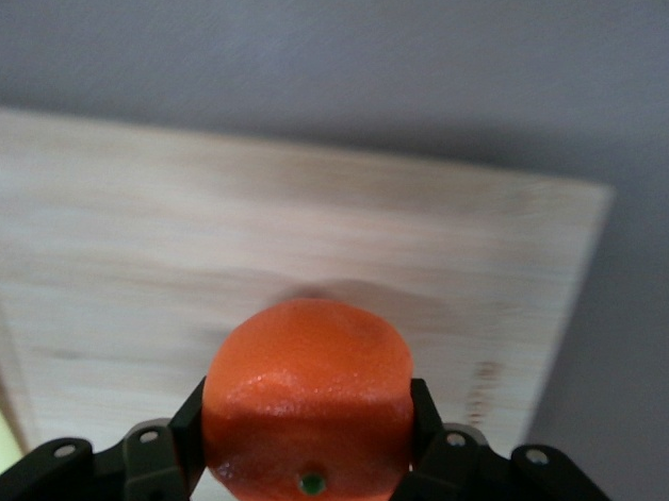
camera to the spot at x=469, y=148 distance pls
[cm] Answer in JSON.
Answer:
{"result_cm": 16.4}
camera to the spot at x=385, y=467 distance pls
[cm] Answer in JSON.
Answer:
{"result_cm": 12.5}
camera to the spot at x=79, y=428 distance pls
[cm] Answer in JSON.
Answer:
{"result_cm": 20.6}
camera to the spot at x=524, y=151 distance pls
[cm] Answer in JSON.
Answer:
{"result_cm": 16.4}
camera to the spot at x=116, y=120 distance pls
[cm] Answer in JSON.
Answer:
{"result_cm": 16.4}
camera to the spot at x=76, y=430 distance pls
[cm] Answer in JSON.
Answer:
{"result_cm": 20.7}
